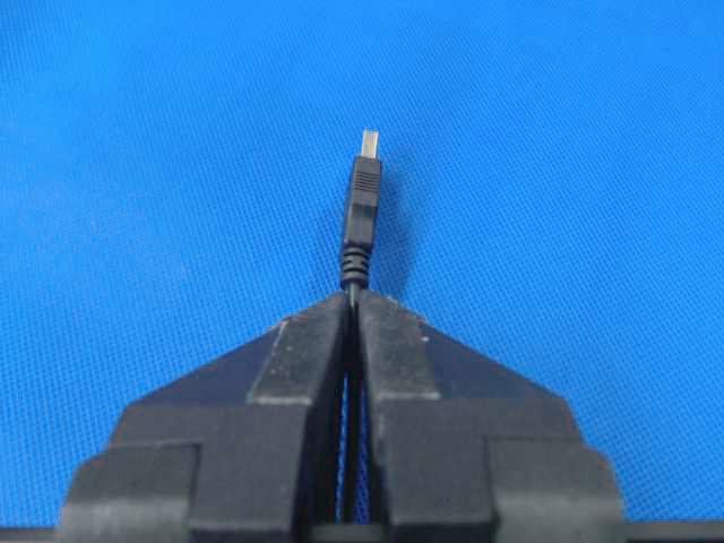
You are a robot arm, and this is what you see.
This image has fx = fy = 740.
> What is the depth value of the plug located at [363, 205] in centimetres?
The plug located at [363, 205] sits 15.9 centimeters from the camera.
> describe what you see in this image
Two dark gripper fingers are closed around a black cable with its metal-tipped connector pointing away, over a textured blue fabric-like surface.
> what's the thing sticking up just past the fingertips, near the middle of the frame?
a black USB-type cable connector
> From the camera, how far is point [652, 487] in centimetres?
Along the camera's viewing axis, point [652, 487] is 16.1 centimeters out.
